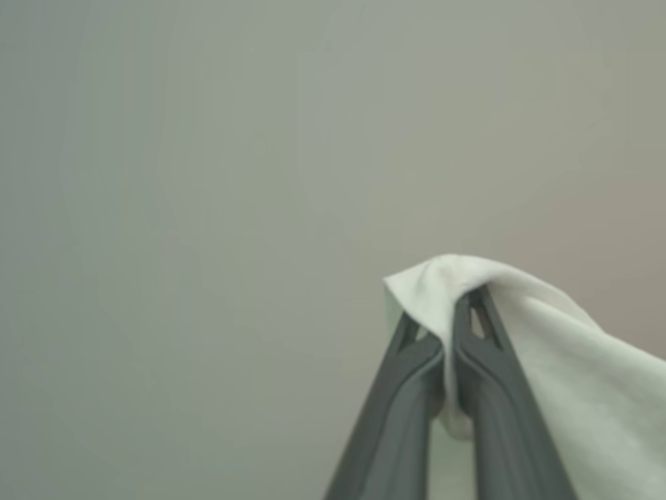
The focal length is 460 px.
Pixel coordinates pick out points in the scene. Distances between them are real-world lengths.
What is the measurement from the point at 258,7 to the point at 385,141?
13.8 centimetres

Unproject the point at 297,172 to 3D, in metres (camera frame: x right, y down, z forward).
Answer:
(-0.027, -0.062, 0.372)

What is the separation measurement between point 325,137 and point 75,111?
0.179 m

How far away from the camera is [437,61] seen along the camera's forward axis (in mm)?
355

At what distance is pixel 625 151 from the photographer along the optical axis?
0.362m

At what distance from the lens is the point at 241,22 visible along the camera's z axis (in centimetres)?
36.2

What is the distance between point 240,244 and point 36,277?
136 mm

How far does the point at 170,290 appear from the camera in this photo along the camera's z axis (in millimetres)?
378

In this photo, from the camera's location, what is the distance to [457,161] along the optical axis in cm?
37.1

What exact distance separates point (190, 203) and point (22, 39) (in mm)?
165

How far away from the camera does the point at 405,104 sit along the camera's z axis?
1.190 ft

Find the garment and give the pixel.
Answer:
(645, 442)

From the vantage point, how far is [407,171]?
372mm

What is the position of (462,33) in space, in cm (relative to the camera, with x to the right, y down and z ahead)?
(10.3, -17.6, 35.2)

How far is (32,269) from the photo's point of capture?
354 mm
